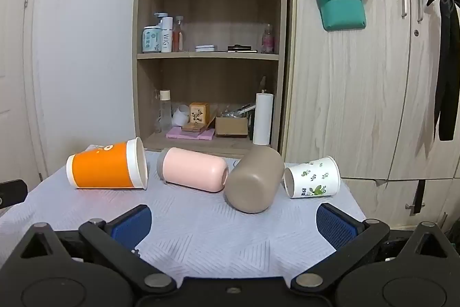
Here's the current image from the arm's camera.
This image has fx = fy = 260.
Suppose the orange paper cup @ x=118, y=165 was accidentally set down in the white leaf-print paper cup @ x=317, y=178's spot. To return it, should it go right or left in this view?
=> left
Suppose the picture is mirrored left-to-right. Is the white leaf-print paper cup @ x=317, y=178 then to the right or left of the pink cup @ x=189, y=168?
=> left
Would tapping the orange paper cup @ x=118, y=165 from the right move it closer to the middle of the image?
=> no
